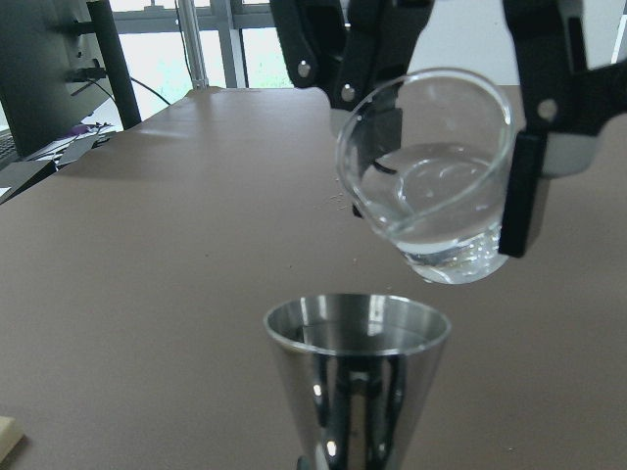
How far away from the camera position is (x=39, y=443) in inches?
11.73

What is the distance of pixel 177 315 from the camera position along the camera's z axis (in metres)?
0.404

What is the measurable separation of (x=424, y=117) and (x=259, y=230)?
39.5cm

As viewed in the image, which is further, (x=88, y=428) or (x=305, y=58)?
(x=88, y=428)

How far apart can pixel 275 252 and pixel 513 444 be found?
28.8 centimetres

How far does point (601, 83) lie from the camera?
0.115 m

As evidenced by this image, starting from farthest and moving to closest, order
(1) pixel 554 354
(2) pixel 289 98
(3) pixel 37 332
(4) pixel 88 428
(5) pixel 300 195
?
1. (2) pixel 289 98
2. (5) pixel 300 195
3. (3) pixel 37 332
4. (1) pixel 554 354
5. (4) pixel 88 428

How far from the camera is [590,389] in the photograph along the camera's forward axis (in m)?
0.312

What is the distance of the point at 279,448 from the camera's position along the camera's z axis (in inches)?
11.23

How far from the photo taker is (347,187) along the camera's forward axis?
0.529ft

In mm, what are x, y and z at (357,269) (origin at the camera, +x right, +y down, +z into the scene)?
(43, 32, 450)

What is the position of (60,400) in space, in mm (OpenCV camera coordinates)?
(-184, 118, 328)

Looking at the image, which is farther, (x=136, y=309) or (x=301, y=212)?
(x=301, y=212)

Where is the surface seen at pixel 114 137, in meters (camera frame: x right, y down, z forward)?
(-0.383, -0.192, 0.872)

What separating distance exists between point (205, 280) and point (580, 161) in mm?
375

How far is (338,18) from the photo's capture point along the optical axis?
172 mm

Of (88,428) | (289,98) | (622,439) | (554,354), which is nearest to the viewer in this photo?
(622,439)

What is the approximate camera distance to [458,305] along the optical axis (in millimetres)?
395

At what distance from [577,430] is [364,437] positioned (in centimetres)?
20.4

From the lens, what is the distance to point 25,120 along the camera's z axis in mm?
704

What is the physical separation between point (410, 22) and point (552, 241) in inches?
15.41

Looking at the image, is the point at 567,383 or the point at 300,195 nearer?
the point at 567,383
